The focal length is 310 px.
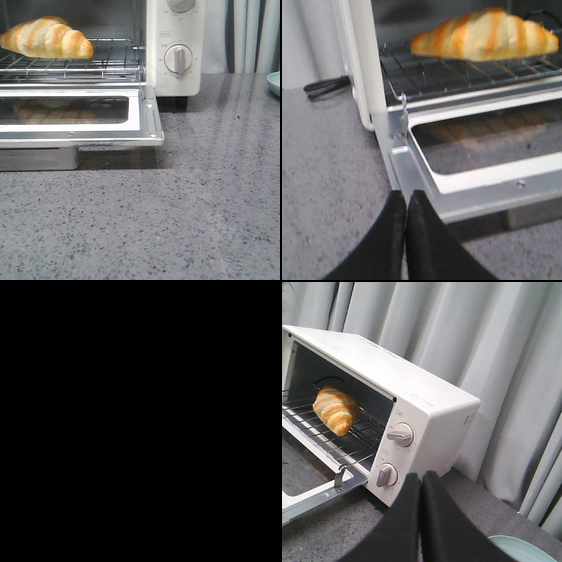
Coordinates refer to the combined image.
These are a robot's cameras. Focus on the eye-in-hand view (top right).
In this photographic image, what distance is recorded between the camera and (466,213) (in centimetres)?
19.8

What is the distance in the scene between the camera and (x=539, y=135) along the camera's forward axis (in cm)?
33.5

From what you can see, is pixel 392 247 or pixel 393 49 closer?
pixel 392 247

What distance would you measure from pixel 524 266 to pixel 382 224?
0.481 feet

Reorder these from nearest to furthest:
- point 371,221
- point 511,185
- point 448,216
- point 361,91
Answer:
point 448,216, point 511,185, point 371,221, point 361,91

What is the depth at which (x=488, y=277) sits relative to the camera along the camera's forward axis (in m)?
0.066

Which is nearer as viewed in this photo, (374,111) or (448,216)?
(448,216)

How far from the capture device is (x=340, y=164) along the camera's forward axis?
1.068ft

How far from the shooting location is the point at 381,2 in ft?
1.554

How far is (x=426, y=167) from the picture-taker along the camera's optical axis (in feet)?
0.790

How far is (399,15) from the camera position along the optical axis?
1.602 ft

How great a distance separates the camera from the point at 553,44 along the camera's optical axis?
32.3 cm

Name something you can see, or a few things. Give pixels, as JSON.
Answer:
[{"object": "black cord", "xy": [327, 85]}]

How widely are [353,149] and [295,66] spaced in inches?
11.87

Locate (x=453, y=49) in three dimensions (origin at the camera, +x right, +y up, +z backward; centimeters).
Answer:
(3.3, 9.5, -32.9)

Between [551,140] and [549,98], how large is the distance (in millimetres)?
44

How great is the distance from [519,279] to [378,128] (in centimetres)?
17.2

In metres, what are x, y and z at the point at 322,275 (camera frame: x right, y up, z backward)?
(-0.066, -0.089, -0.209)
